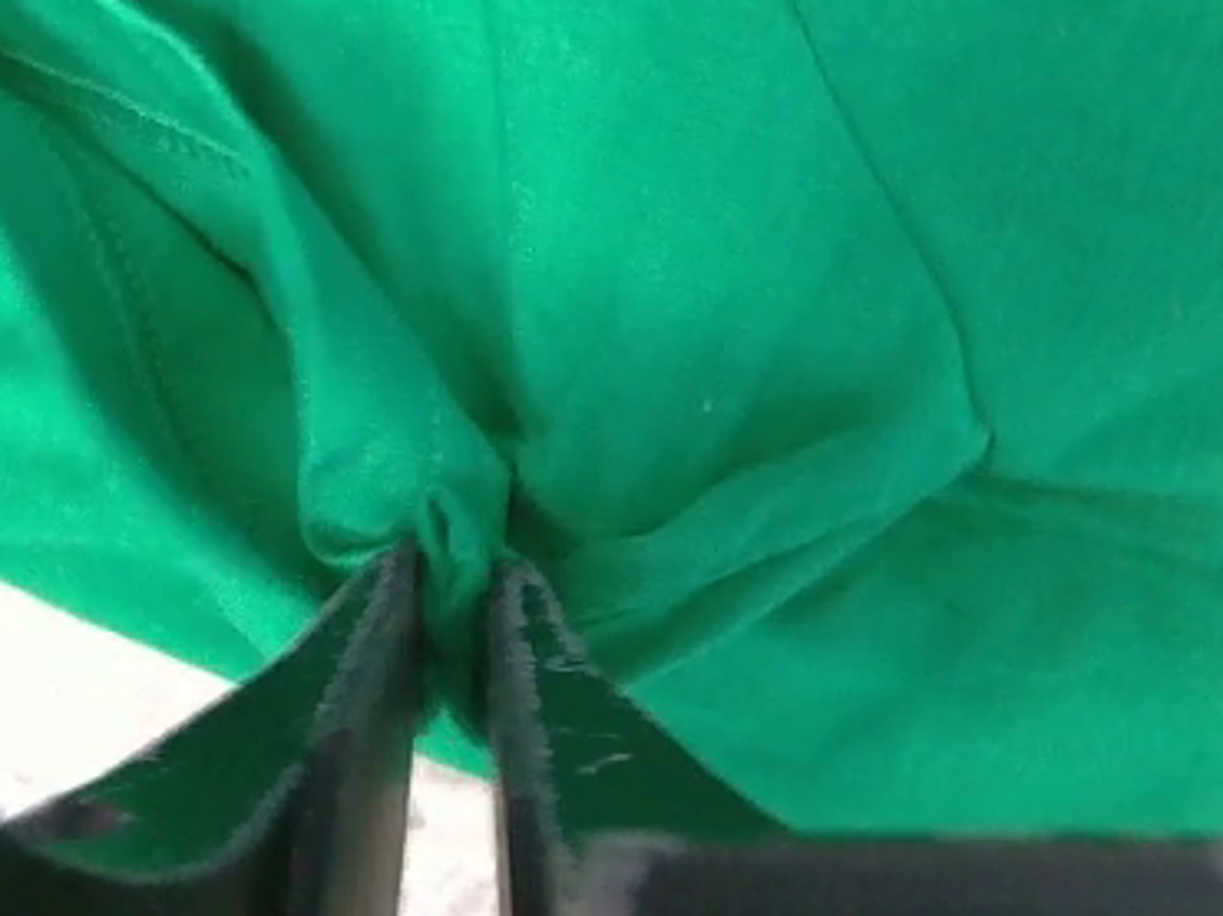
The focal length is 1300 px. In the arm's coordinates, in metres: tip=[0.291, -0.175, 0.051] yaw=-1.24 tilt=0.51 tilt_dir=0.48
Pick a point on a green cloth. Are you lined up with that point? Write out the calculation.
Green cloth: at (874, 147)
Spot straight below the gripper: (471, 514)
Gap right in the picture ≈ 0.049 m
Gap up in the picture ≈ 0.044 m
Picture right, in the arm's axes = (cos(yaw), sin(yaw)) = (cos(-1.24), sin(-1.24)) = (0.325, -0.946)
Picture up, in the arm's axes = (-sin(yaw), cos(yaw)) = (0.946, 0.325)
Move = gap right × picture right + gap up × picture up = 0.049 × (0.325, -0.946) + 0.044 × (0.946, 0.325) = (0.058, -0.032) m
Target = tip + move = (0.291, -0.175) + (0.058, -0.032) = (0.349, -0.207) m
Length of the move = √(0.058² + (-0.032)²) = 0.066 m
Lined up (within 0.02 m)? 0.066 ≥ 0.02, so no
